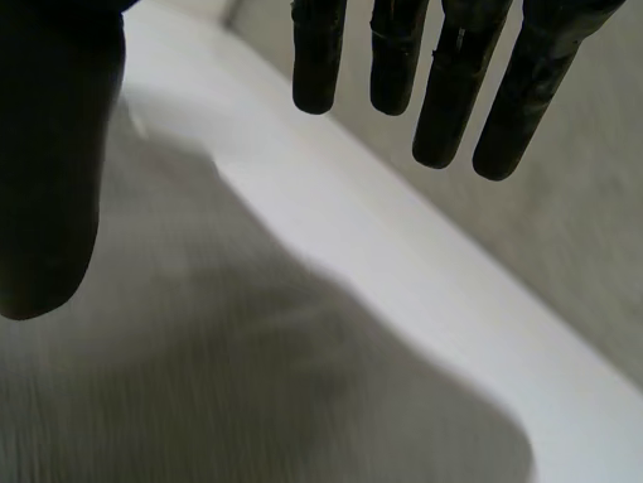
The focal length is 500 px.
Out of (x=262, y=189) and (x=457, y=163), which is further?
(x=457, y=163)

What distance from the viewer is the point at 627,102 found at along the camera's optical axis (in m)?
0.549

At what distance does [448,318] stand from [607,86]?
33.6 centimetres

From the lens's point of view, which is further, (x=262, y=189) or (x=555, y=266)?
(x=555, y=266)

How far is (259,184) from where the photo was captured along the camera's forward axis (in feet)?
1.485

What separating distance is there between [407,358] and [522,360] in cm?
15.6

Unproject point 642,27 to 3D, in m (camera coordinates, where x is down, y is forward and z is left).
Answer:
(-0.226, 0.537, -0.338)

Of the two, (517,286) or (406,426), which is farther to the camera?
(517,286)

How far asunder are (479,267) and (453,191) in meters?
0.125

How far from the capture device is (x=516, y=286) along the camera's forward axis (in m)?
0.606

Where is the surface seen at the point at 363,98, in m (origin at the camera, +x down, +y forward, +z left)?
(-0.209, 0.739, -0.061)

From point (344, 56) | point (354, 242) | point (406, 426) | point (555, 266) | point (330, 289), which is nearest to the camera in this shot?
point (406, 426)

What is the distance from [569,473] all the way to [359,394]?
172 mm

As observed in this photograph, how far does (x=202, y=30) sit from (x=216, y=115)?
0.318 m

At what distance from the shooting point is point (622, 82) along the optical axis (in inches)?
21.67

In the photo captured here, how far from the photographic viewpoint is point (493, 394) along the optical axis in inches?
14.90

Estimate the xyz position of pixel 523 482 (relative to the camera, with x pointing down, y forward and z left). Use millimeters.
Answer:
(154, 315, -130)

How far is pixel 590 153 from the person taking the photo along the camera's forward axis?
571 millimetres

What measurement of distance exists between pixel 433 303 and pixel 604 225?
26.1cm

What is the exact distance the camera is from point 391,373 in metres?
0.333

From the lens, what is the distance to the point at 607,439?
0.417 m

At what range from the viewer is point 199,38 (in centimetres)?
73.9

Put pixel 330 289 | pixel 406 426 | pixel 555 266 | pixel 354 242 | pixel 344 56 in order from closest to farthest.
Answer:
pixel 406 426 < pixel 330 289 < pixel 354 242 < pixel 555 266 < pixel 344 56
